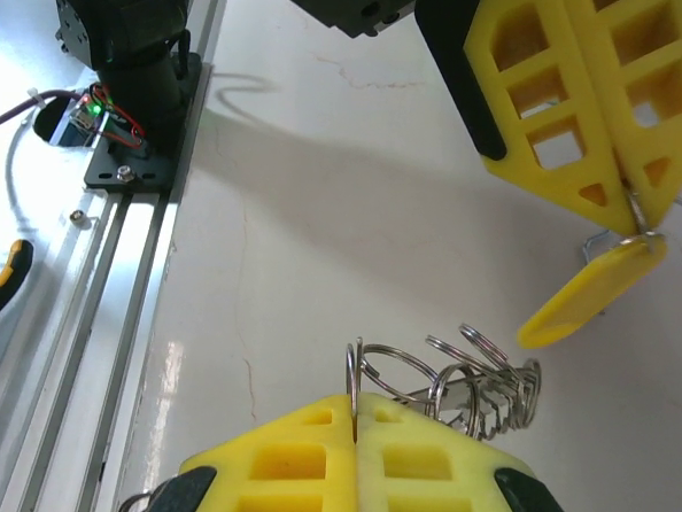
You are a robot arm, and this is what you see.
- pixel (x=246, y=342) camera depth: 0.299m
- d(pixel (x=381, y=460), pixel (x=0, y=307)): 0.322m
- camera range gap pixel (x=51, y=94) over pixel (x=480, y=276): 0.101m
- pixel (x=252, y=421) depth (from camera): 0.270m
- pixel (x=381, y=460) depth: 0.066m
